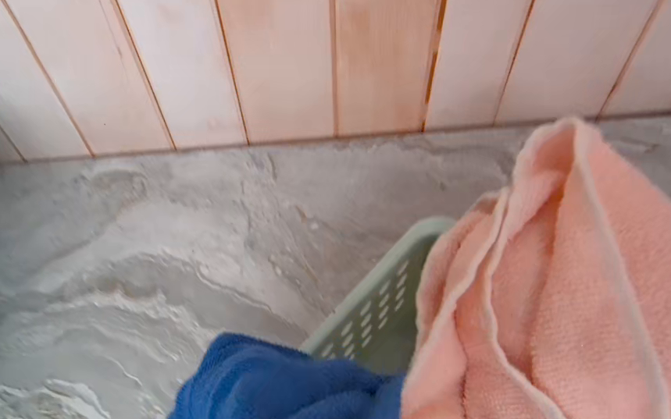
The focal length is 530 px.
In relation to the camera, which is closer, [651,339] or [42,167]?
[651,339]

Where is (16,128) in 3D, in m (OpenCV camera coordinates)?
(-0.271, -0.067, 0.407)

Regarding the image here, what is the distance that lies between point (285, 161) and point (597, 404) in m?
0.26

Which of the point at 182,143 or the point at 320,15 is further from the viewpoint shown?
the point at 182,143

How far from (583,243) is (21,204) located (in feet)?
1.32

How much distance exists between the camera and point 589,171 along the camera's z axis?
0.890 feet

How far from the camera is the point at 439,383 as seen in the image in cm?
24.1

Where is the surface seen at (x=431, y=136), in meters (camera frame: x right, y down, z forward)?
(0.065, -0.048, 0.422)

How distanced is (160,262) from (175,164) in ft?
0.28

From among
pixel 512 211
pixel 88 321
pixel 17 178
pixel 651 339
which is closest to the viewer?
pixel 651 339

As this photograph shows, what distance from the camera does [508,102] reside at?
424 mm

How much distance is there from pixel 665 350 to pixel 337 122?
0.26 m

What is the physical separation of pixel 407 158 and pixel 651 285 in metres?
0.19

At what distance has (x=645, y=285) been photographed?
0.26m

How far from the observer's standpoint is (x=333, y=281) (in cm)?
36.5

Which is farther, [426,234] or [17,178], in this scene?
[17,178]

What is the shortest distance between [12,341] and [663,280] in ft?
1.28

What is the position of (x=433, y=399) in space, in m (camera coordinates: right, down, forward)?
(0.041, 0.079, 0.239)

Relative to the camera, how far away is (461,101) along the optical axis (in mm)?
422

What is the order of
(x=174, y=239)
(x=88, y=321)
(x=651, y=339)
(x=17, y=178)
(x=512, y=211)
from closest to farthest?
(x=651, y=339) → (x=512, y=211) → (x=88, y=321) → (x=174, y=239) → (x=17, y=178)

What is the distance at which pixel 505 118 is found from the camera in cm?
43.6

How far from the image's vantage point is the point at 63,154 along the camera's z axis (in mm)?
435

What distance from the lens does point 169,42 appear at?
359mm
